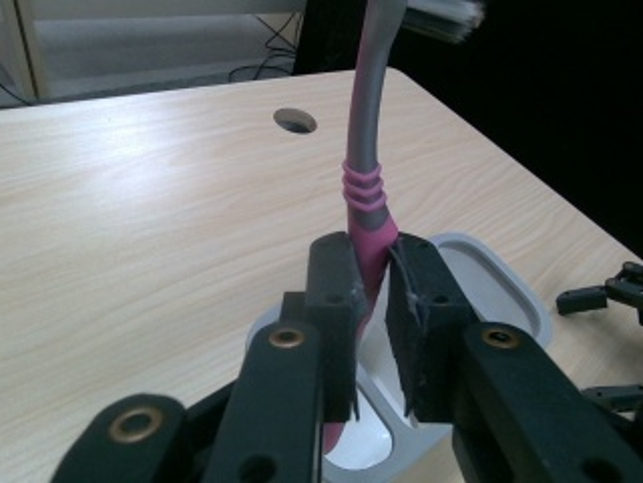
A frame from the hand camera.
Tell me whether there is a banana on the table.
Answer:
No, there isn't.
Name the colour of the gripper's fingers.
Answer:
The gripper's fingers are black.
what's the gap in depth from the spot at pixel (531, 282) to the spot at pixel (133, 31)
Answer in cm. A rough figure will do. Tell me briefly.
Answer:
140 centimetres farther.
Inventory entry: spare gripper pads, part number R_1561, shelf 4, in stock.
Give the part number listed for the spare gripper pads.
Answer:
R_1561
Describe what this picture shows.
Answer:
A black gripper holds a pink and grey toothbrush upright above a grey tray on a light wooden table.
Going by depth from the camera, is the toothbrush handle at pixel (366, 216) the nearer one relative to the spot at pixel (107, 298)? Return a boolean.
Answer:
true
